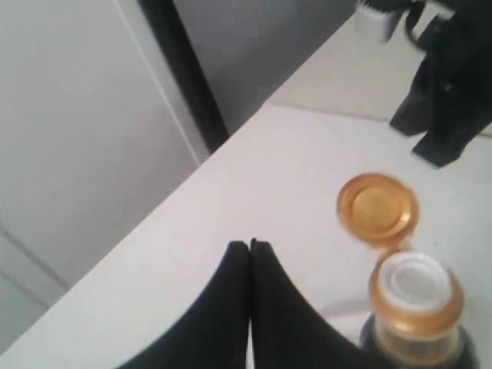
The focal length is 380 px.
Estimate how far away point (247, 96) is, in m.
1.26
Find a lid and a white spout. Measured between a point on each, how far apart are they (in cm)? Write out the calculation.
Lid: pixel (378, 207), depth ~ 19.8 cm
White spout: pixel (415, 277), depth ~ 19.3 cm
Gap in the image plane ~ 3.9 cm
Depth gap = 19.8 - 19.3 = 0.5 cm
Straight-line distance = sqrt(gap in the image plane**2 + depth gap**2) = sqrt(3.9**2 + 0.5**2) = 3.9 cm
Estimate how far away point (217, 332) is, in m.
0.07
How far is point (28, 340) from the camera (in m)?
0.51
